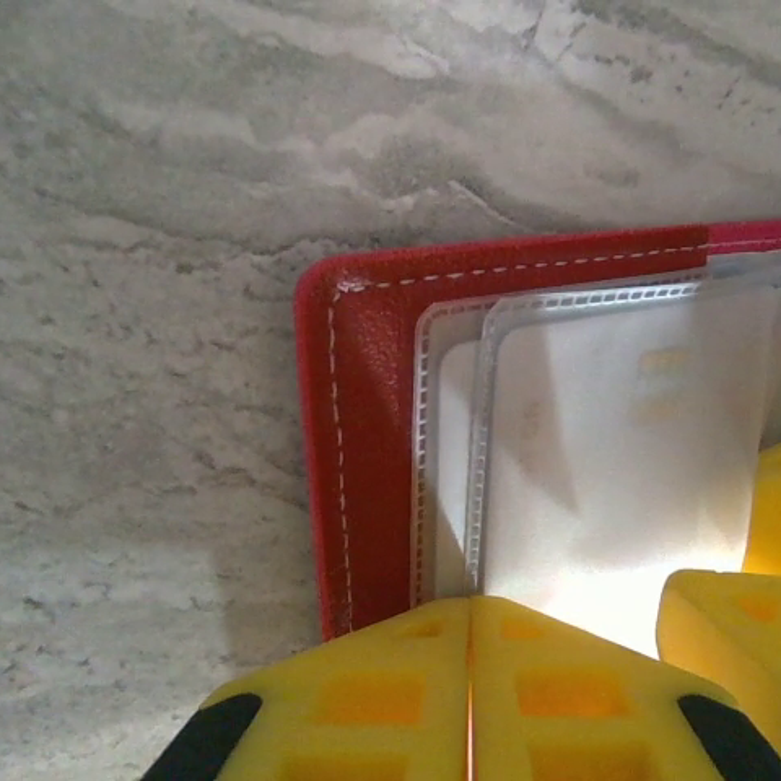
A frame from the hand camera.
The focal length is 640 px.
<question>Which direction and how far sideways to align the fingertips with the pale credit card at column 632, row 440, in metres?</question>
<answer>0.024 metres right.</answer>
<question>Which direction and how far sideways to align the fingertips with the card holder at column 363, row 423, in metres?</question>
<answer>0.013 metres left.</answer>
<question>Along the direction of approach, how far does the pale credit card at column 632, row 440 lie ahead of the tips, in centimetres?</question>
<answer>1.2 centimetres.</answer>
